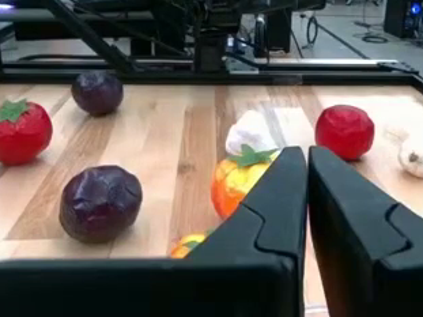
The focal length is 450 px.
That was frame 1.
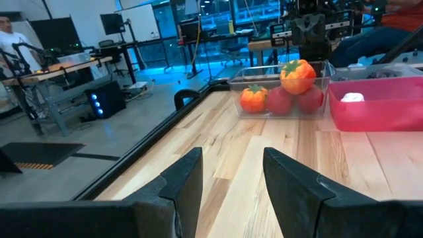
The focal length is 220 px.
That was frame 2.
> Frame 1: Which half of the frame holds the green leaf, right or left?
Left.
